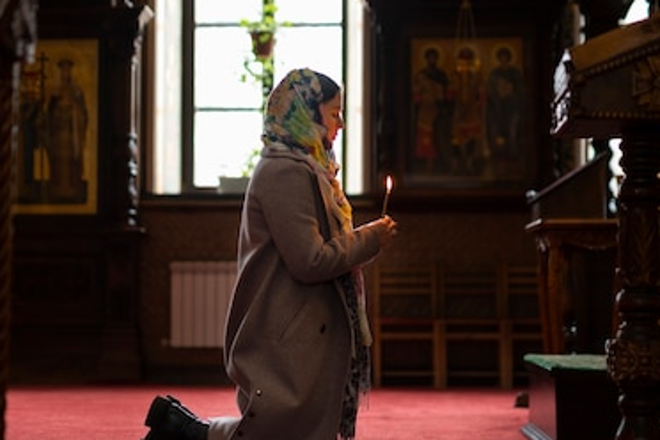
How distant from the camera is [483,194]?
10.0 m

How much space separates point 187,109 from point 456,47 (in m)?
2.09

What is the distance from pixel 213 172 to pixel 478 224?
80.7 inches

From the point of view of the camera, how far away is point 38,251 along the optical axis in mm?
10006

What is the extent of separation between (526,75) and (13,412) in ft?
15.4

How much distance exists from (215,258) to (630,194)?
22.9 feet

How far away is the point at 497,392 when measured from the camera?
9.09 meters

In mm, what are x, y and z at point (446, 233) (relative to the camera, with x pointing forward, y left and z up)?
(10093, -828, -95)

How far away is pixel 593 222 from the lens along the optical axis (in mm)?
6869

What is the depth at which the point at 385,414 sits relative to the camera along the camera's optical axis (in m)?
7.24

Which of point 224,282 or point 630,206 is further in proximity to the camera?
point 224,282

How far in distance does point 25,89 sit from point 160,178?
118 centimetres

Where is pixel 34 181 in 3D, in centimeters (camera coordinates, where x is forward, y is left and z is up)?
(1010, 212, 27)

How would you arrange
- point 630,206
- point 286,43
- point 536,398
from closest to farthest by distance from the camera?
1. point 630,206
2. point 536,398
3. point 286,43

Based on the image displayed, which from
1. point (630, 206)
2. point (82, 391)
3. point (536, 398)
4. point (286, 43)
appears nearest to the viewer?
point (630, 206)

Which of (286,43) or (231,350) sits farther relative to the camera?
(286,43)

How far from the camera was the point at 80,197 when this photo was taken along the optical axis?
33.1ft

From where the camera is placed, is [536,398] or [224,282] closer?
[536,398]

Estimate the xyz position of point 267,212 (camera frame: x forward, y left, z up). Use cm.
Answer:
(422, 19, 2)

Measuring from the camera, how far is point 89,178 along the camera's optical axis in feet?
33.1

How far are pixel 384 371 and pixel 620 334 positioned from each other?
6.45m

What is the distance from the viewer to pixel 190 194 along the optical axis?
10286mm

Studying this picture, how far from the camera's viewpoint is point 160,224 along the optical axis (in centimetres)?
1022
